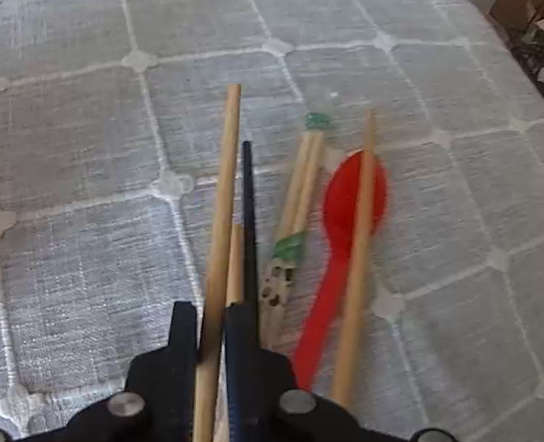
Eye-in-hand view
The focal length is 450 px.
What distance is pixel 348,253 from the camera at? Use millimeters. 173 millimeters
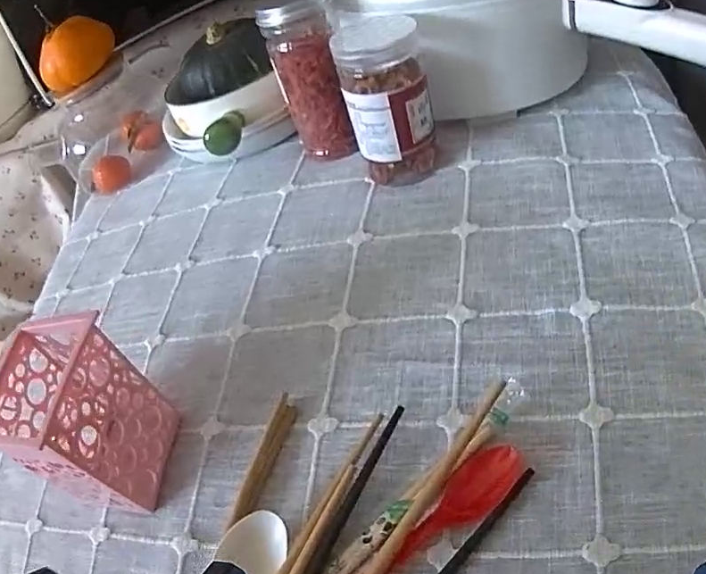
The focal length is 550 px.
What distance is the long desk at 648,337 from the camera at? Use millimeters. 264 millimeters
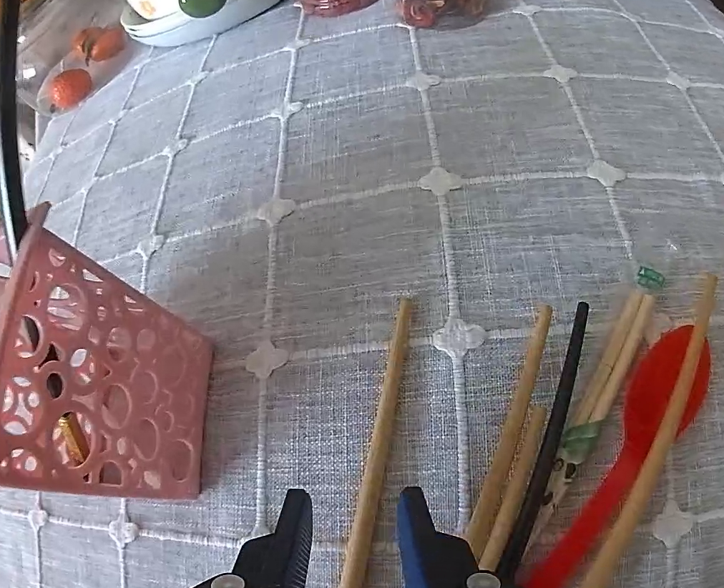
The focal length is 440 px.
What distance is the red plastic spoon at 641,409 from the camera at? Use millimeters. 117 millimeters
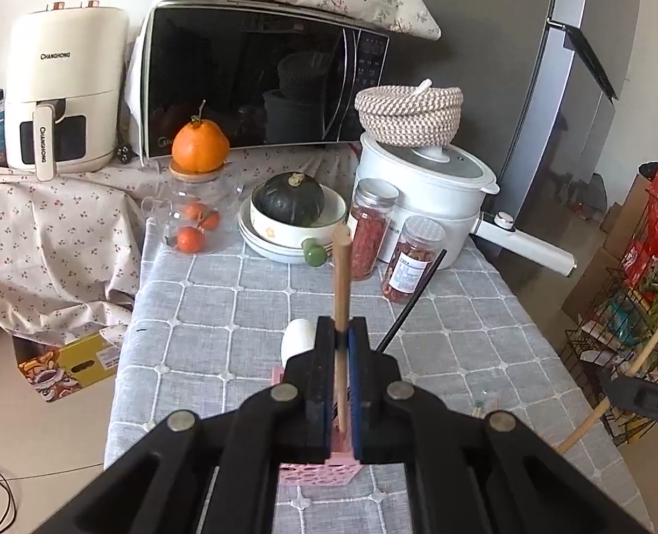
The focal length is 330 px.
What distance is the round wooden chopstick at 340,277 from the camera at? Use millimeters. 116 millimeters
